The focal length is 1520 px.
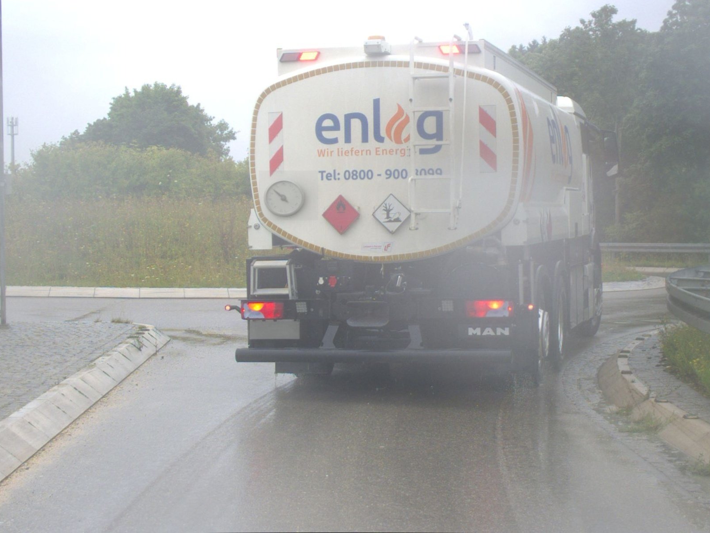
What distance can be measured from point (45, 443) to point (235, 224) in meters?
3.44

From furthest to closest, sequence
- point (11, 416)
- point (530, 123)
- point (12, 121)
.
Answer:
1. point (12, 121)
2. point (530, 123)
3. point (11, 416)

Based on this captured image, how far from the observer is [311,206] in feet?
42.5

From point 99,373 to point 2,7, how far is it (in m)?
6.17

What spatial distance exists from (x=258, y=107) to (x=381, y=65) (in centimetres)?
119

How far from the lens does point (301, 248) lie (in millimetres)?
13001

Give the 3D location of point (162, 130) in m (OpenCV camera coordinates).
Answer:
(-1.62, -1.14, 12.80)

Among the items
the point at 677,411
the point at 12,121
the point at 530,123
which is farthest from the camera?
the point at 12,121

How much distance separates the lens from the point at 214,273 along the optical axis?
42.5ft

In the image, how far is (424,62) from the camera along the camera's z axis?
41.5 ft

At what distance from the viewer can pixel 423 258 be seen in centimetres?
1267

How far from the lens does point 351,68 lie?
12.7 meters

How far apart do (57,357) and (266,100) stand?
3.53m

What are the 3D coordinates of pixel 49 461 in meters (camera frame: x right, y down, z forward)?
(-1.94, 1.23, 9.65)

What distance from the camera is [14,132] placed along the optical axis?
58.5ft

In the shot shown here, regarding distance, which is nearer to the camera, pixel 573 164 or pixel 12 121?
pixel 573 164

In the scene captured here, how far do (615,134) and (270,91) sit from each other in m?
2.96

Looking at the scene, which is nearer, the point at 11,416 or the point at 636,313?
the point at 11,416

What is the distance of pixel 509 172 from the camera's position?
12548 millimetres

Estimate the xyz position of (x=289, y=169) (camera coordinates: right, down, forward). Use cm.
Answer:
(-56, -83, 1309)

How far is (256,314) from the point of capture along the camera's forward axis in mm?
12872

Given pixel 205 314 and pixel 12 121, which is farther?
pixel 12 121

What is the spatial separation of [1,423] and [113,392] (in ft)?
9.10
